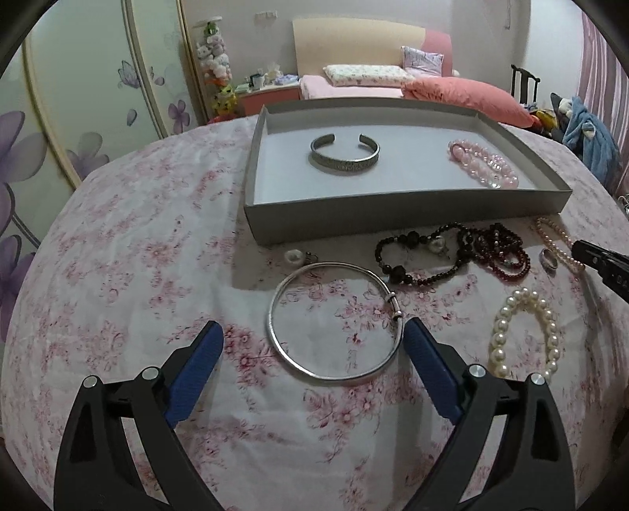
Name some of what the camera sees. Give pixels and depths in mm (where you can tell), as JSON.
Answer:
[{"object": "small pearl earring", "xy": [293, 256], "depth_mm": 147}, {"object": "bed", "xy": [393, 82], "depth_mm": 1375}, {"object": "pink bead bracelet", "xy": [483, 163]}, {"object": "silver cuff", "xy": [345, 153], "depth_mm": 225}, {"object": "grey tray", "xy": [393, 212], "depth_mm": 144}, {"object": "white pearl bracelet", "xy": [525, 334]}]

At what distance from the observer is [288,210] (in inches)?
5.32

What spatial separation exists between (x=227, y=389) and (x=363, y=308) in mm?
84

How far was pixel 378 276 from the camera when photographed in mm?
139

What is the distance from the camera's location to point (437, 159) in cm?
21.7

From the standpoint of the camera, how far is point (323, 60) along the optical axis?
1542 mm

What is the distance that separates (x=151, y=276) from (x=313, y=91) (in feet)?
5.362

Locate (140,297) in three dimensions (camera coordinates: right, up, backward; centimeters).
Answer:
(-12.2, -3.0, -13.7)

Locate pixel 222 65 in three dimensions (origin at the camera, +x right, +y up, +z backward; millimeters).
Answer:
(-720, 1496, -1370)

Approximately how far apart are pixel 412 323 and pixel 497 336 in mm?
59

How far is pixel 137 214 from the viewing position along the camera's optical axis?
0.198 metres

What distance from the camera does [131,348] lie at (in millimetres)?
114

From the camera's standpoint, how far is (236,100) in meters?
1.607

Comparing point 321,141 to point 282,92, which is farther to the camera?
point 282,92

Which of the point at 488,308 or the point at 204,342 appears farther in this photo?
the point at 488,308

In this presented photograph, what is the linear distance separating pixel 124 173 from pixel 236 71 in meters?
1.963

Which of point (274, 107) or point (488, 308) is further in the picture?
point (274, 107)

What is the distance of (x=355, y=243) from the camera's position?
155 mm
